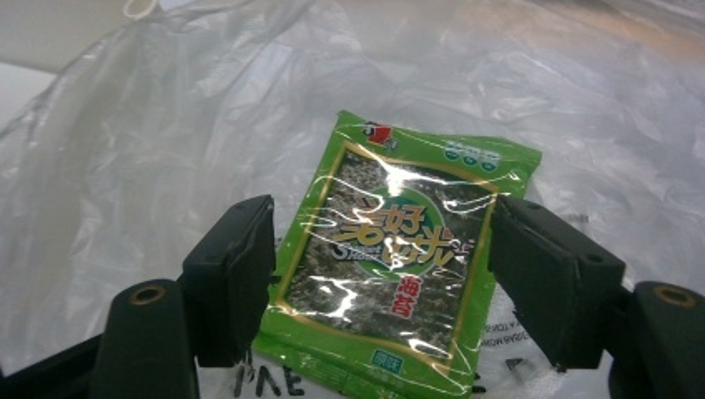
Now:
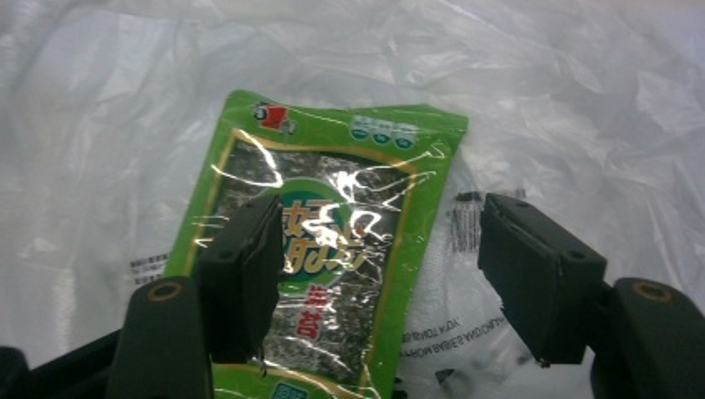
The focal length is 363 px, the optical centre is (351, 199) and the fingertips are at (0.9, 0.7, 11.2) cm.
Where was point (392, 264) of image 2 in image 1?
[474, 264]
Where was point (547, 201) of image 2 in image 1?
[607, 227]
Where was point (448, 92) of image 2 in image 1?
[524, 129]
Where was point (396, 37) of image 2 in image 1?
[485, 81]
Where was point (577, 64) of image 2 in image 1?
[640, 116]
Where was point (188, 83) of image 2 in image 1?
[298, 101]
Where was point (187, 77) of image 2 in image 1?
[297, 95]
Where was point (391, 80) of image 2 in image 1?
[479, 115]
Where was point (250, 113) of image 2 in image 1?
[360, 130]
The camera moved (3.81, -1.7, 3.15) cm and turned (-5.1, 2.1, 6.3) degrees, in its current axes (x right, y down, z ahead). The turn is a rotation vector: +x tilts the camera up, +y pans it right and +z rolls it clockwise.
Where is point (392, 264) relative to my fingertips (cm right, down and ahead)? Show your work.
Same point in image 1: (474, 264)
Lens distortion: small
With the camera's turn undone = (474, 264) rotated by (5.1, -2.1, -6.3) degrees = (463, 218)
Disparity in x = 463 - 392 = 71 px
Pixels from centre = 463 - 351 = 112 px
Depth = (focal length * move right - pixels from centre * move ahead) / disparity = (363 * 3.81 - 112 * 3.15) / 71 = (1383.03 - 352.8) / 71 = 1030.23 / 71 = 14.5 cm
Right of the camera = (x - centre x) * depth / focal length = (392 - 351) * 14.5 / 363 = 1.6 cm
Down from the camera = (y - centre y) * depth / focal length = (264 - 199) * 14.5 / 363 = 2.6 cm
From the fingertips = (right, down, depth) - fingertips = (1.6, 2.6, 14.5) - (0.9, 0.7, 11.2) = (0.7, 1.9, 3.3) cm
If I closed now, would that point be between the fingertips? no
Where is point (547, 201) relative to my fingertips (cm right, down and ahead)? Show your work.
Same point in image 1: (607, 227)
Lens distortion: small
With the camera's turn undone = (607, 227) rotated by (5.1, -2.1, -6.3) degrees = (587, 168)
Disparity in x = 587 - 547 = 40 px
Pixels from centre = 587 - 351 = 236 px
Depth = (focal length * move right - pixels from centre * move ahead) / disparity = (363 * 3.81 - 236 * 3.15) / 40 = (1383.03 - 743.4) / 40 = 639.63 / 40 = 16.0 cm
Right of the camera = (x - centre x) * depth / focal length = (547 - 351) * 16.0 / 363 = 8.6 cm
Down from the camera = (y - centre y) * depth / focal length = (201 - 199) * 16.0 / 363 = 0.1 cm
From the fingertips = (right, down, depth) - fingertips = (8.6, 0.1, 16.0) - (0.9, 0.7, 11.2) = (7.7, -0.6, 4.8) cm
If I closed now, would that point be between the fingertips? no
